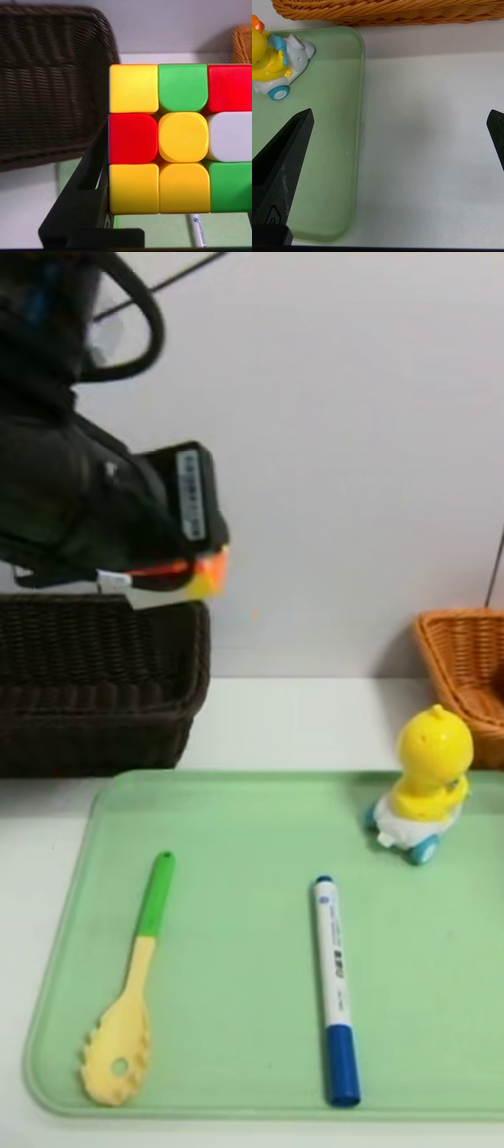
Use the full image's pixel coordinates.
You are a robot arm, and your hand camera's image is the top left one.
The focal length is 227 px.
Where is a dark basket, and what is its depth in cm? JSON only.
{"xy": [14, 88], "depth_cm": 33.9}
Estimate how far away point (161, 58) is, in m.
0.429
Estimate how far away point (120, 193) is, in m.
0.080
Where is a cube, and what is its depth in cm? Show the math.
Pixel: (183, 138)
Edges: (158, 137), (208, 137)
Span in pixels = 208 − 158 = 50 px
Physical span ≈ 1.8 cm
Distance from the camera = focal length × physical span / span in pixels = 227 × 1.8 / 50 = 8.2 cm
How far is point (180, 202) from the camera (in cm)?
8.0
